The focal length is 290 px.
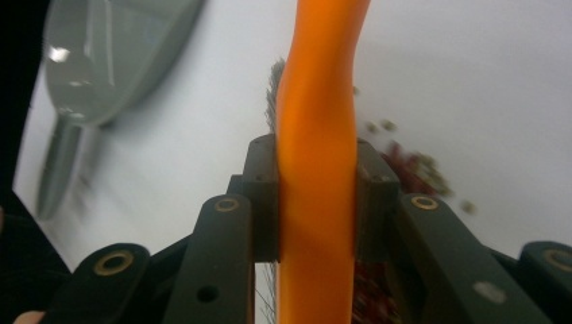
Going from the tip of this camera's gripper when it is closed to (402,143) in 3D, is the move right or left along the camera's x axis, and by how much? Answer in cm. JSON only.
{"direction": "right", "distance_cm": 4.9}

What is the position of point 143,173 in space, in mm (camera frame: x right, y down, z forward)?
(-123, 10, 254)

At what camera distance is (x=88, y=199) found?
0.989 ft

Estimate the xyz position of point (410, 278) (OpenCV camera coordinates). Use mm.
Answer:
(28, 27, 66)

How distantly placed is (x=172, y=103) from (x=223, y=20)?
76 mm

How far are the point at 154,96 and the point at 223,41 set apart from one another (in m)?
0.08

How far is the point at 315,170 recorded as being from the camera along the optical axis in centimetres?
7.0

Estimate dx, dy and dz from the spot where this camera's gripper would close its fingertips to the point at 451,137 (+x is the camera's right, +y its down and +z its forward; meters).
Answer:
(0.068, -0.018, 0.023)

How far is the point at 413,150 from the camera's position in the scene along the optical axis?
14.3 cm

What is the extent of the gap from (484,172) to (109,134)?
30.1cm

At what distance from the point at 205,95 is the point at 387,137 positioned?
0.14m

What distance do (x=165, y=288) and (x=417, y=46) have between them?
0.484ft

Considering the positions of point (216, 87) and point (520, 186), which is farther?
point (216, 87)

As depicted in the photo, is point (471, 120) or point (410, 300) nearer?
point (410, 300)

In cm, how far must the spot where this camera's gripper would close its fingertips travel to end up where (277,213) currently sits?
4.1

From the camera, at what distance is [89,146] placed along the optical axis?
30.1cm

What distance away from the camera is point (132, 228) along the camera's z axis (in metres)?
0.26

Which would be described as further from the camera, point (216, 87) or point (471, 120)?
point (216, 87)

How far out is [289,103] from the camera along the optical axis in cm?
6.7

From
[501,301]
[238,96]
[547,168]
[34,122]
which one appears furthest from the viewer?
[34,122]

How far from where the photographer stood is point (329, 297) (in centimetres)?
7.5

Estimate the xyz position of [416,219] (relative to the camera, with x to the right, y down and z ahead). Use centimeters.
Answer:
(2.9, 1.3, 6.5)

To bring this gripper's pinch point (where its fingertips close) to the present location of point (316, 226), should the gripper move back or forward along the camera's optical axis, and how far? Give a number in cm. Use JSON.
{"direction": "back", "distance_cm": 3.8}

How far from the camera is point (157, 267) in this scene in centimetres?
6.1

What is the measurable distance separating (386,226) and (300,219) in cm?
2.3

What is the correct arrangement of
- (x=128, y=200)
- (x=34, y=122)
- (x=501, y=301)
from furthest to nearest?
1. (x=34, y=122)
2. (x=128, y=200)
3. (x=501, y=301)

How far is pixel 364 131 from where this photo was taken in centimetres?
15.6
